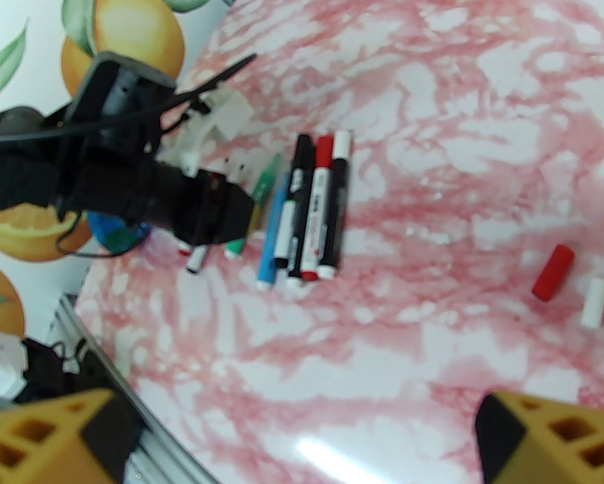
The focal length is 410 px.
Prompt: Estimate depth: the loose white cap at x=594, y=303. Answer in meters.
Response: 0.203 m

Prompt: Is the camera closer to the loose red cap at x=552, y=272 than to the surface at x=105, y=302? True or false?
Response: true

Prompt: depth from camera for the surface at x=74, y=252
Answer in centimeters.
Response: 70.1 cm

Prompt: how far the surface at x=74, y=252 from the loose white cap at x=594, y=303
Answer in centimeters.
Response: 80.1 cm

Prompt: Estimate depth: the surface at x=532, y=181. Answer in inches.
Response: 10.5 in

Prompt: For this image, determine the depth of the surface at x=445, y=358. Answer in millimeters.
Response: 266 mm

